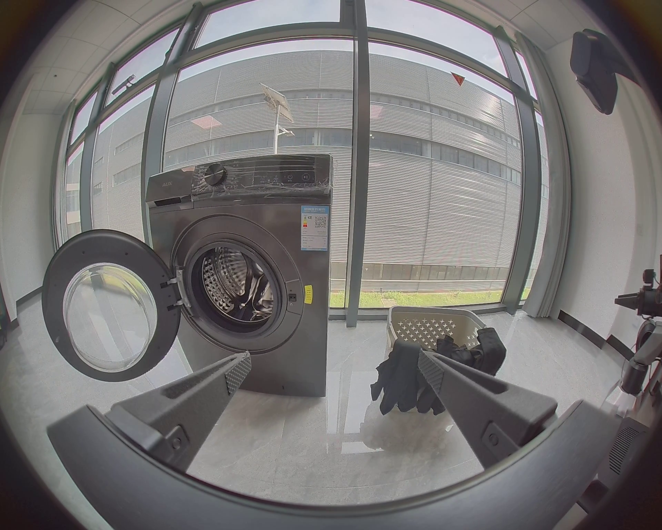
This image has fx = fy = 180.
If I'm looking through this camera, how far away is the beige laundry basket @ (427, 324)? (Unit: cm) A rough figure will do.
~68 cm

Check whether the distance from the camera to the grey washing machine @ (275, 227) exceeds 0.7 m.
no

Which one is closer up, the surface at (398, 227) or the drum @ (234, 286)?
the drum @ (234, 286)

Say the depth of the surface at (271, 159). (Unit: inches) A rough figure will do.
~15 in

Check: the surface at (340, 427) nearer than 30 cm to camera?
no

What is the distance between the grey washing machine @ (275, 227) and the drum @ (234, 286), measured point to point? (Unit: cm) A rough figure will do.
~37 cm

